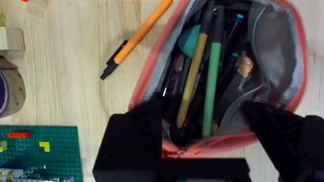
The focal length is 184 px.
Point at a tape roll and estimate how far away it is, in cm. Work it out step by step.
Pixel: (10, 91)
Edges: (12, 64), (12, 113)
Span in the image = 113 − 64 = 49 px
Actual span ≈ 7.7 cm
Distance = focal length × actual span / span in the image = 184 × 7.7 / 49 = 28.9 cm
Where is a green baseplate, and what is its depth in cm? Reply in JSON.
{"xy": [38, 151], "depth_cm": 29.7}
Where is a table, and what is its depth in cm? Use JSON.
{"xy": [66, 81], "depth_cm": 27.5}
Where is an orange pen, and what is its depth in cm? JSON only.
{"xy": [140, 35], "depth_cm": 23.9}
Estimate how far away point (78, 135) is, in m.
0.29
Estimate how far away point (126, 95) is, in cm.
26.4
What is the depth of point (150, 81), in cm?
19.0
